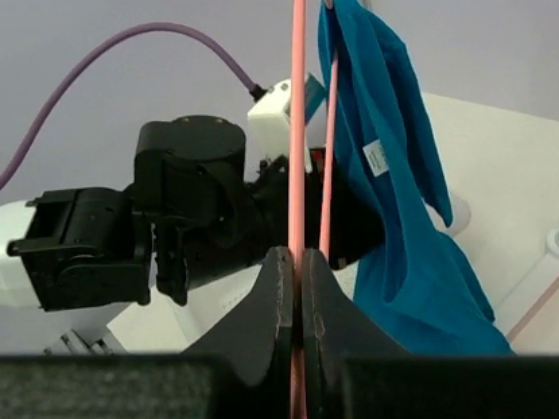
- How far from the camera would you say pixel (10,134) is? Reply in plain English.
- It's roughly 69.0cm from the lens.
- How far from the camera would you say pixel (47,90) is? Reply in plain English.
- It's roughly 70.0cm from the lens.
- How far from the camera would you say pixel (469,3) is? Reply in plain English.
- It's roughly 80.0cm from the lens.
